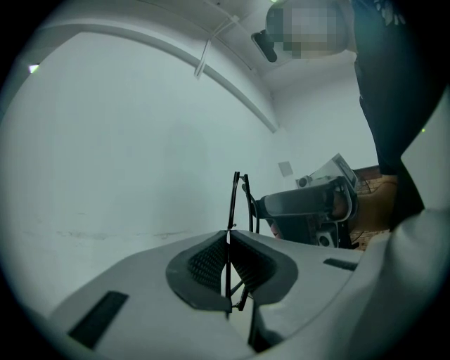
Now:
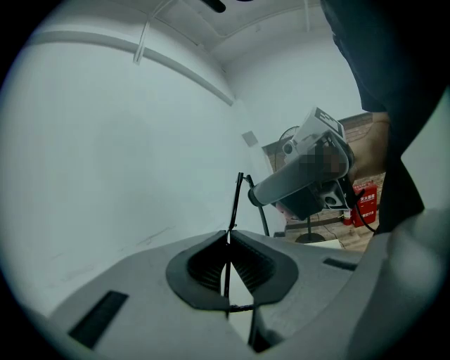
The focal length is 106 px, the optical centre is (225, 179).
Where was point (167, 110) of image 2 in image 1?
[216, 127]
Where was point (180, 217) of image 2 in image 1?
[200, 225]
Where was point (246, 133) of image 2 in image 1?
[282, 163]
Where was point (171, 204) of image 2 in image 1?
[197, 211]
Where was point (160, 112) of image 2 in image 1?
[210, 127]
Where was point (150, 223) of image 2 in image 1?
[172, 221]
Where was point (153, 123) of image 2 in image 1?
[202, 136]
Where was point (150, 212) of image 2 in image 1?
[176, 212]
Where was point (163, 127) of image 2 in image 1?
[209, 141]
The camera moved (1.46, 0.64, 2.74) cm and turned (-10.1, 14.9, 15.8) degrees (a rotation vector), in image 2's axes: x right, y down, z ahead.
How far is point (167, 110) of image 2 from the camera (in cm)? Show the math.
In image 1: (216, 127)
Lens distortion: too large to triangulate
Depth by eye ≈ 49.1 cm
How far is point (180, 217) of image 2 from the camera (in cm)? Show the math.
In image 1: (200, 225)
Lens distortion: small
With the camera's turn undone = (200, 225) rotated by (10.1, -14.9, -15.8) degrees = (183, 216)
Parallax in x = 183 − 180 = 3 px, too small to triangulate
Depth by eye ≈ 42.7 cm
